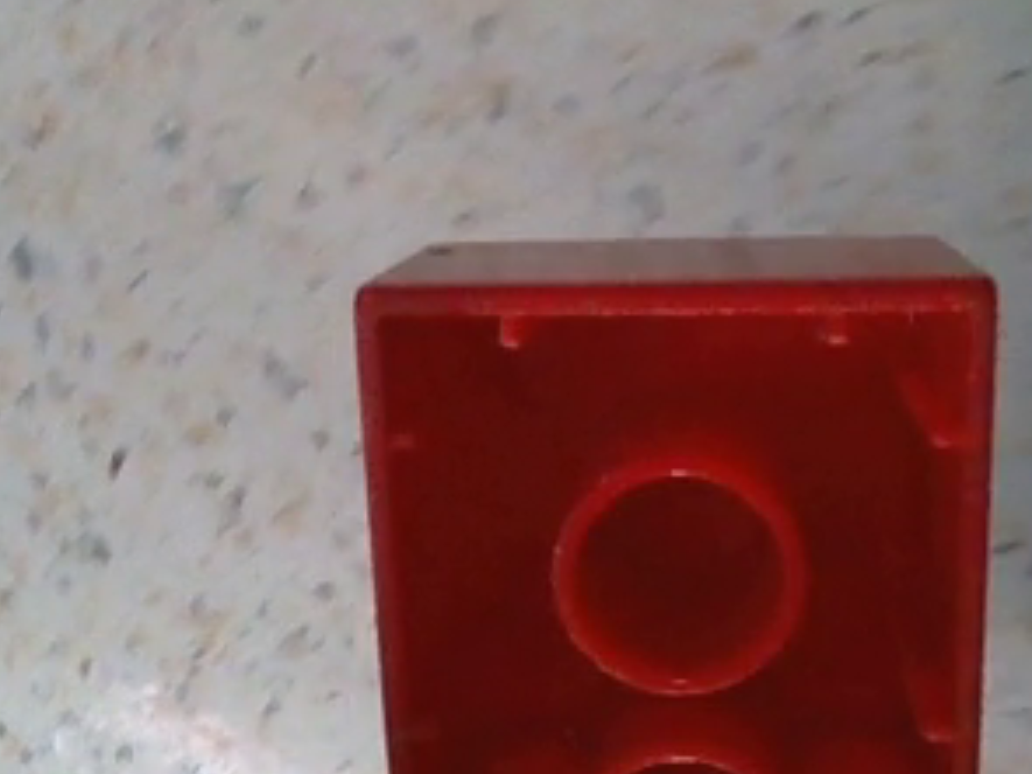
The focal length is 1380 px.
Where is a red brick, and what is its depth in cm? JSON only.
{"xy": [673, 611], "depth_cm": 7.6}
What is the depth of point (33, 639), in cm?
18.0
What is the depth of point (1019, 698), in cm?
15.1
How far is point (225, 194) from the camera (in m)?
0.17
